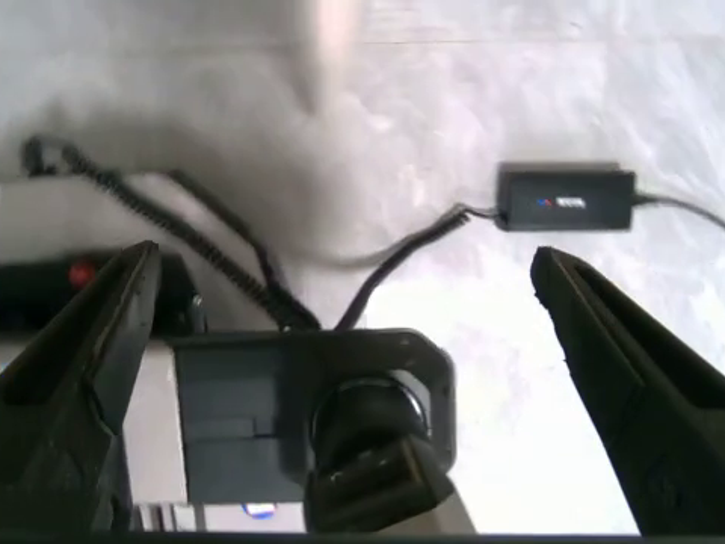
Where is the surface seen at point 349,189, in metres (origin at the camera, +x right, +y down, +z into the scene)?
(-0.024, -0.140, 0.841)

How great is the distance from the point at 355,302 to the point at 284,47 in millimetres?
435

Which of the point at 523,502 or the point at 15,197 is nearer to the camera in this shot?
the point at 15,197

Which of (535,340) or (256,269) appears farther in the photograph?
(535,340)

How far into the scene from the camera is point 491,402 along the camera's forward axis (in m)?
0.96

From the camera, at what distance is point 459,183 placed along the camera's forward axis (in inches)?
33.61

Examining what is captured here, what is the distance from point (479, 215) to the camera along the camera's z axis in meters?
0.86

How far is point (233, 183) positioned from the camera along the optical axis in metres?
0.82

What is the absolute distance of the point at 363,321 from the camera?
2.908ft

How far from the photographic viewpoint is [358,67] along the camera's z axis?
79.4 centimetres

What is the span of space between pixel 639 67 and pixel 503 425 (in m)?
0.66

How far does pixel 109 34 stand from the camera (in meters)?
0.74

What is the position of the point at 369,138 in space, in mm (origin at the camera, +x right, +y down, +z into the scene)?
(9, -222, 822)

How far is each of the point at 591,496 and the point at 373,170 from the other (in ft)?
2.56

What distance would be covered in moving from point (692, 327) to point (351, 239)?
64.3 cm

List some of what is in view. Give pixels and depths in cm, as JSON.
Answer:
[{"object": "black adapter", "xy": [564, 192], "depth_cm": 84.5}]

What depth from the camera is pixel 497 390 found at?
951 millimetres
